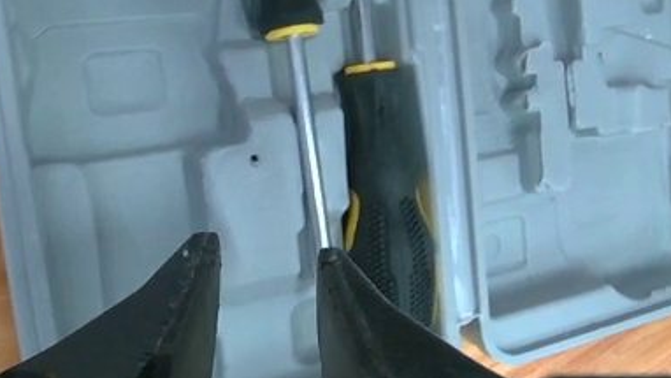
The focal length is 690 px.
Query: how far from the tool case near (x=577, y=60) are the gripper tips right now
Measure in cm. Leave out the unit.
Result: 14.0
Query: Is the screwdriver near (x=389, y=239) less than 3.5 cm from the gripper's fingertips?
Result: No
